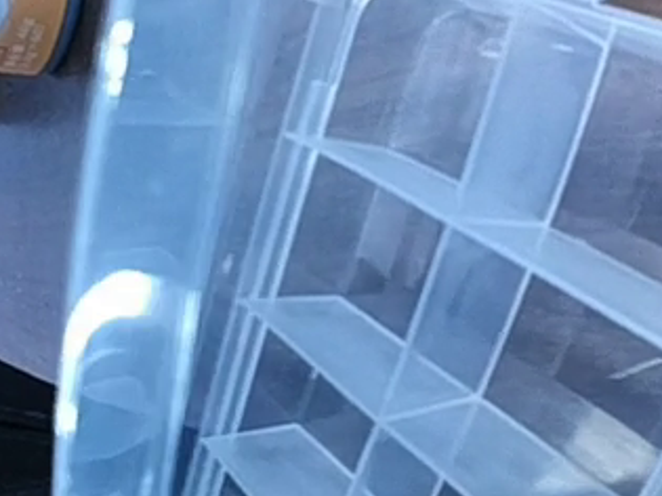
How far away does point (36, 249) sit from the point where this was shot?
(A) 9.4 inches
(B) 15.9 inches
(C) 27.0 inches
A
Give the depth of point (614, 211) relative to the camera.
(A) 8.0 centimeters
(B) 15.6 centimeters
A
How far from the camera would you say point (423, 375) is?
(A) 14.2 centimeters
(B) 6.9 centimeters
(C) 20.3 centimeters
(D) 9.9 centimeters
D
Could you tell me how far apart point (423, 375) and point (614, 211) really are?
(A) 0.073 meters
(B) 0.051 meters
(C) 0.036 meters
C
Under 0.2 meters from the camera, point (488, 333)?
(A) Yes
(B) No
A
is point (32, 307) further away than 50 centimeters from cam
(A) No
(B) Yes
A
